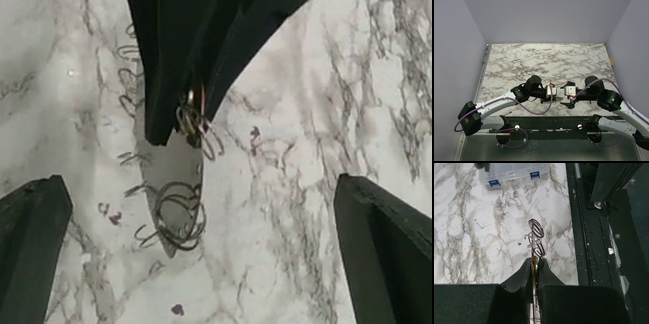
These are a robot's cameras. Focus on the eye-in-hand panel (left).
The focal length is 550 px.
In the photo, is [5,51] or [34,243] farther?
[5,51]

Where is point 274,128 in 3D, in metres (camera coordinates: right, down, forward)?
(0.050, -0.028, 0.464)

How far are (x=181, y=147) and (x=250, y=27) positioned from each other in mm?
57

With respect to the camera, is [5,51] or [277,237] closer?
[5,51]

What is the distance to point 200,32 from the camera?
7.17 inches

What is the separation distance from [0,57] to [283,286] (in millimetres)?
273

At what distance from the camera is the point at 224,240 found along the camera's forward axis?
428 mm

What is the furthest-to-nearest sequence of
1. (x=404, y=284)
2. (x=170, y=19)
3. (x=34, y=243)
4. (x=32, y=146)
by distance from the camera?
(x=32, y=146)
(x=170, y=19)
(x=34, y=243)
(x=404, y=284)

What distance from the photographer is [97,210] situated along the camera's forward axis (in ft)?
1.286

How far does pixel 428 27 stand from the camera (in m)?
0.566

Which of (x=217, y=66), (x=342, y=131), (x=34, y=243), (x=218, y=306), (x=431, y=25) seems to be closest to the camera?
(x=34, y=243)

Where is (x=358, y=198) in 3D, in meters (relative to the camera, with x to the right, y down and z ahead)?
(0.032, 0.008, 0.125)

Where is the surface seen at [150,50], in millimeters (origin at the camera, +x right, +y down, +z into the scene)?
(-26, -45, 219)

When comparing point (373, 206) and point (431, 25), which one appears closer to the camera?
point (373, 206)

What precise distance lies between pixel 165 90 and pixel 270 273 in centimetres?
26.9

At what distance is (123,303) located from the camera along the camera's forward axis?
0.389 metres

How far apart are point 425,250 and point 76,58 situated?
0.354m

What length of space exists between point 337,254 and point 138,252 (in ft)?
0.561

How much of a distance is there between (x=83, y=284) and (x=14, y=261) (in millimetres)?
278

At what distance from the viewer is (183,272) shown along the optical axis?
0.411 m

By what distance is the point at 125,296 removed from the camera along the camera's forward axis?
39.0 centimetres

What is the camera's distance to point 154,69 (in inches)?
8.51

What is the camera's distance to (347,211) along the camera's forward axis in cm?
13.8
